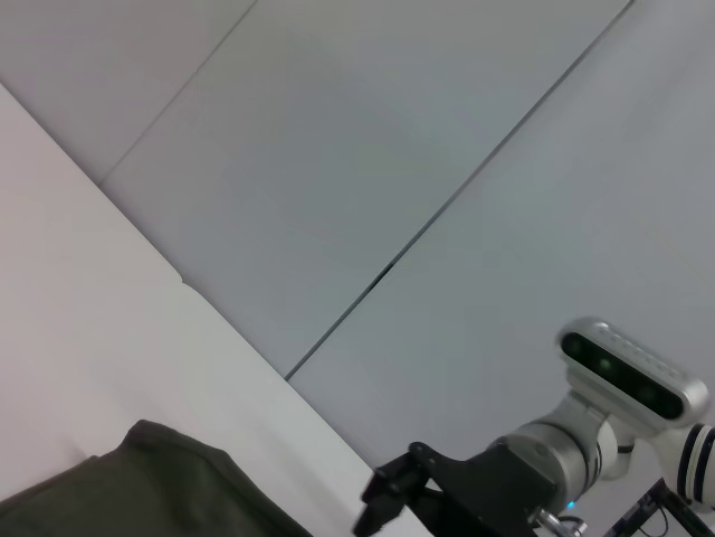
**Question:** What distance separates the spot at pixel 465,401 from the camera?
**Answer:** 790 millimeters from the camera.

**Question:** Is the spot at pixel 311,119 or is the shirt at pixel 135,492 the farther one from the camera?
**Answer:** The spot at pixel 311,119 is further.

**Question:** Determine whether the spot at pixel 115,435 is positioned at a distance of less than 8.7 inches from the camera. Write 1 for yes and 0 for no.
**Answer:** 0

